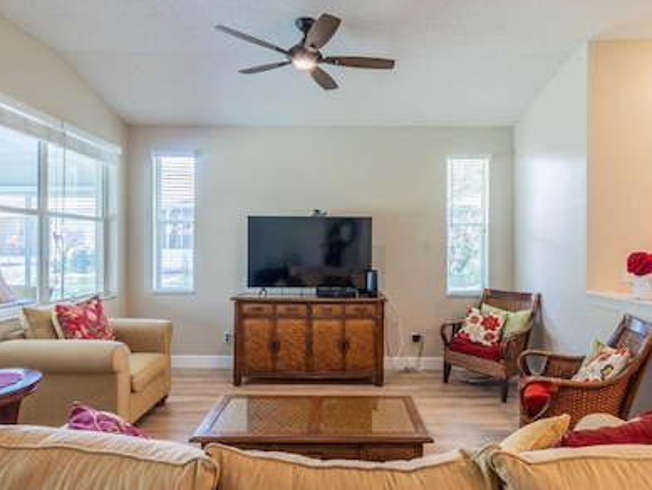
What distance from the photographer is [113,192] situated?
4632mm

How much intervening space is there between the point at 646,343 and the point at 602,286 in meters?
0.94

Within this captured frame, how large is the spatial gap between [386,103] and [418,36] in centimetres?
105

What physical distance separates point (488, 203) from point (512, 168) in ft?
1.49

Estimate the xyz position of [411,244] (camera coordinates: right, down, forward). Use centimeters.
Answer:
(93, -1, 477)

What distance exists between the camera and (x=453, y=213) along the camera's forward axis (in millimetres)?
4803

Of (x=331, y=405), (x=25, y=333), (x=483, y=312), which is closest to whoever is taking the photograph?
(x=331, y=405)

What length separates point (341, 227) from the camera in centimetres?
451

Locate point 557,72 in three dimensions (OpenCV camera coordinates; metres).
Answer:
(1.97, -1.46, 3.71)

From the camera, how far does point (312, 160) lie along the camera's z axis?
4808 millimetres

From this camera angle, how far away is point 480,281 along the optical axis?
482 cm

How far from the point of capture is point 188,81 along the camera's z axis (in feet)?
13.4

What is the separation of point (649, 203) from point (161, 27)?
12.4 ft

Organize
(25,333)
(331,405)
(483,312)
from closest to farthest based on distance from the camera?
(331,405) < (25,333) < (483,312)

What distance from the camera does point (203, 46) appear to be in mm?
3532

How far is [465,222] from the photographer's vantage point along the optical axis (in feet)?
15.8

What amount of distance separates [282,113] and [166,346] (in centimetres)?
248

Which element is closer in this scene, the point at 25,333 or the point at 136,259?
the point at 25,333

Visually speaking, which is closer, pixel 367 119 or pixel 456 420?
pixel 456 420

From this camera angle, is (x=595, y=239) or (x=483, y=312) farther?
(x=483, y=312)

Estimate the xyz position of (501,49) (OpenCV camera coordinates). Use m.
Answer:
(1.39, -1.53, 3.45)

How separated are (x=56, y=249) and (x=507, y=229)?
4.32m

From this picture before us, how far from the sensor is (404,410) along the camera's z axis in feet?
8.09
